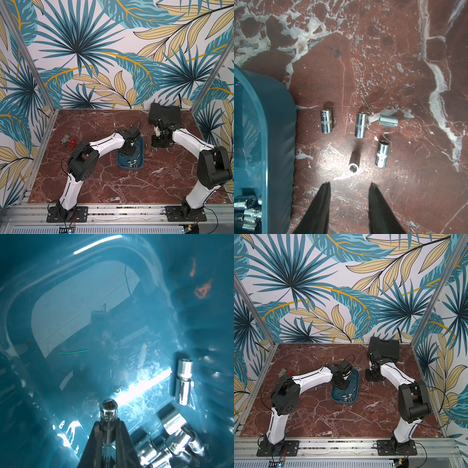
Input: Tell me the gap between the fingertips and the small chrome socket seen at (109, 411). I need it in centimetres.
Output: 1.8 cm.
